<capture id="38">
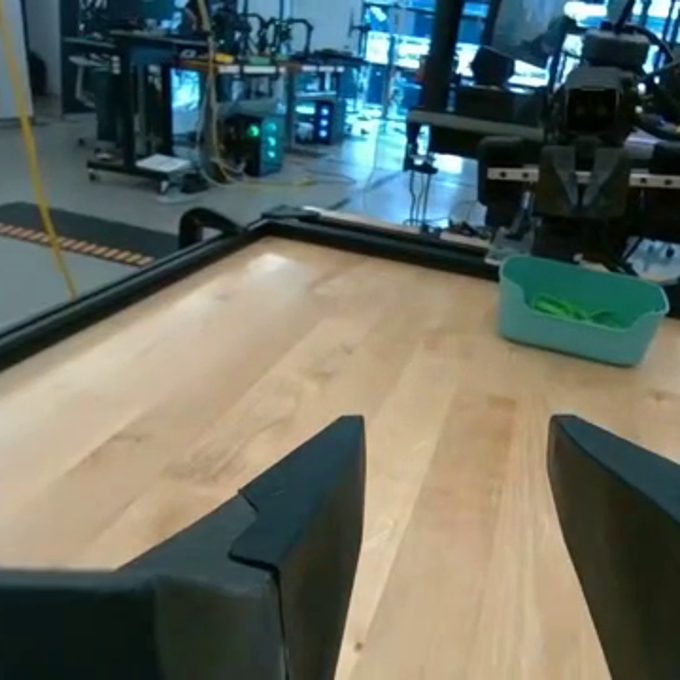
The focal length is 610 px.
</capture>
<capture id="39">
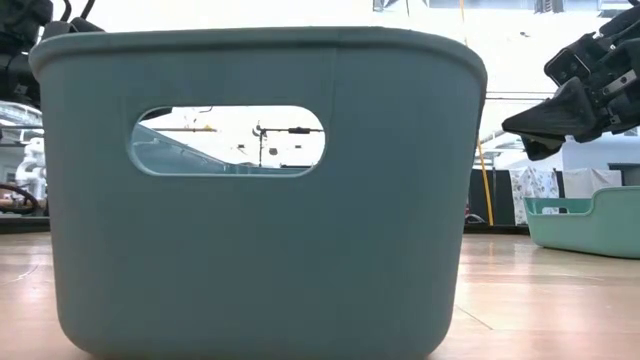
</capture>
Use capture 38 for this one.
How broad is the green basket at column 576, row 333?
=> Approximately 5.5 inches.
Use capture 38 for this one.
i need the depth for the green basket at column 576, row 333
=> Approximately 21.7 inches.
